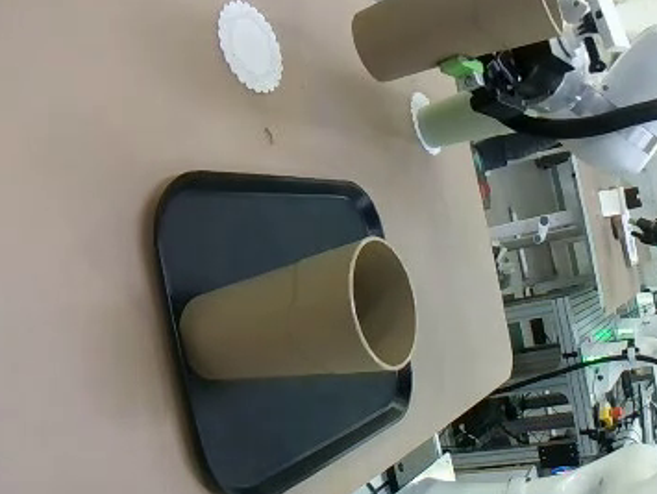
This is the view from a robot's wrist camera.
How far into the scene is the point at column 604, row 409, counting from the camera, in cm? 239.9cm.
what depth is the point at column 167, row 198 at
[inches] 18.8in.
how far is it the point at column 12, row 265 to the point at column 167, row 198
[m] 0.137m.
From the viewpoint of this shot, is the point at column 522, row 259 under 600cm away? Yes.
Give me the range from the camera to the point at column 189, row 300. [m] 0.487m.
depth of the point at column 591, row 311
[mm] 2467mm.
